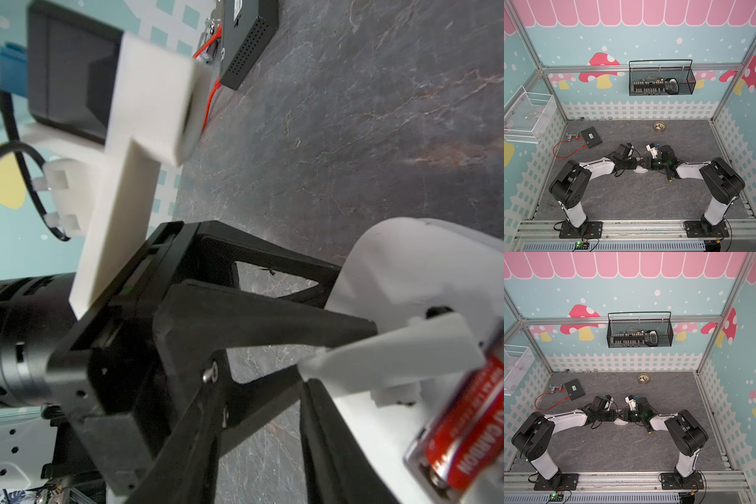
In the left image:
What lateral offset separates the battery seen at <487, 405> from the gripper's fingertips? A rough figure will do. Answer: right by 7 cm
